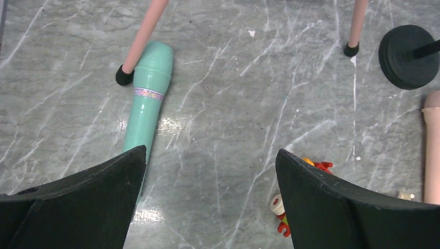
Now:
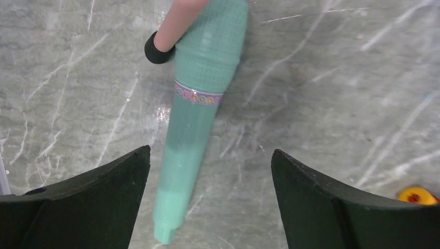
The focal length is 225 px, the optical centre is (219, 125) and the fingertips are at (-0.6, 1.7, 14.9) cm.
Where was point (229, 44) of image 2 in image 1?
[165, 65]
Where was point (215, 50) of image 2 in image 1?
[158, 67]
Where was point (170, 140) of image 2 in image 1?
[128, 133]
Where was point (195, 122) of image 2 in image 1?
[146, 110]
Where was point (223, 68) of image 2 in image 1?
[162, 77]
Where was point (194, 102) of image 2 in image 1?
[145, 96]
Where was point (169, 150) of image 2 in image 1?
[127, 142]
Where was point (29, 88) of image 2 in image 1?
[28, 107]
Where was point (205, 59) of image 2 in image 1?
[151, 71]
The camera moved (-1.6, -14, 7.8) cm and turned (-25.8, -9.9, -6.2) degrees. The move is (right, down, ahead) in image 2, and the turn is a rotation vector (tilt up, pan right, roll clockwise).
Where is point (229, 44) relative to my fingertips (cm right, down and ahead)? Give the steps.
Match in image 1: (165, 65)
Lens distortion: small
With the camera's turn undone = (165, 65) rotated by (25.8, 9.9, 6.2) degrees = (211, -70)
Shift in y = -70 - 44 = -114 px
Pixels from centre = -70 - 125 = -195 px
Depth = (focal length × move down - pixels from centre × move ahead) / shift = (225 × (-14) - (-195) × 7.8) / (-114) = (-3150 - (-1521)) / (-114) = -1629 / (-114) = 14.3 cm
Right of the camera = (x - centre x) × depth / focal length = (229 - 219) × 14.3 / 225 = 0.6 cm
Down from the camera = (y - centre y) × depth / focal length = (44 - 125) × 14.3 / 225 = -5.1 cm
From the fingertips = (right, down, depth) - fingertips = (0.6, -5.1, 14.3) - (-0.6, 1.7, 14.9) = (1.2, -6.8, -0.6) cm
If I closed now, would that point be between the fingertips? no
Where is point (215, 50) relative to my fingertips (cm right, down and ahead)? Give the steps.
Match in image 1: (158, 67)
Lens distortion: small
With the camera's turn undone = (158, 67) rotated by (25.8, 9.9, 6.2) degrees = (203, -67)
Shift in y = -67 - 50 = -117 px
Pixels from centre = -67 - 125 = -192 px
Depth = (focal length × move down - pixels from centre × move ahead) / shift = (225 × (-14) - (-192) × 7.8) / (-117) = (-3150 - (-1497.6)) / (-117) = -1652.4 / (-117) = 14.1 cm
Right of the camera = (x - centre x) × depth / focal length = (215 - 219) × 14.1 / 225 = -0.3 cm
Down from the camera = (y - centre y) × depth / focal length = (50 - 125) × 14.1 / 225 = -4.7 cm
From the fingertips = (right, down, depth) - fingertips = (-0.3, -4.7, 14.1) - (-0.6, 1.7, 14.9) = (0.3, -6.4, -0.8) cm
If I closed now, would that point be between the fingertips? no
